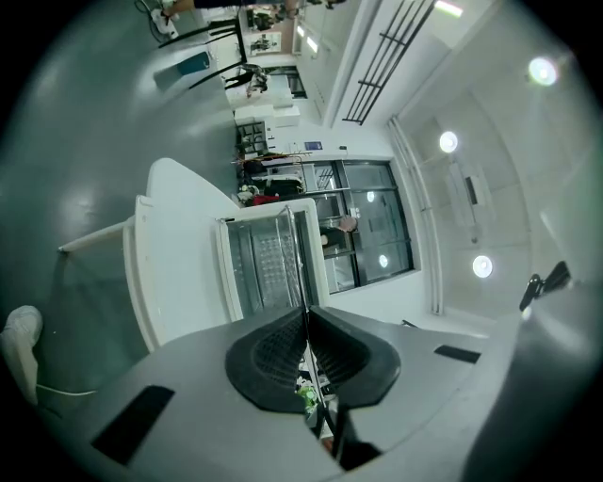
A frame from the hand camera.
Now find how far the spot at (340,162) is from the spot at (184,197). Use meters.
4.07 m

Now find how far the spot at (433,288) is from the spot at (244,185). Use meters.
5.72 m

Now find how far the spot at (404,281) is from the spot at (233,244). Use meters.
4.21 m

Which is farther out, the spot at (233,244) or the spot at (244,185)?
the spot at (244,185)

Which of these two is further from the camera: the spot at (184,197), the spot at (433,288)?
the spot at (433,288)

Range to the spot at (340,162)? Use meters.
3.54 m

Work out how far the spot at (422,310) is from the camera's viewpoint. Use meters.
3.23 m

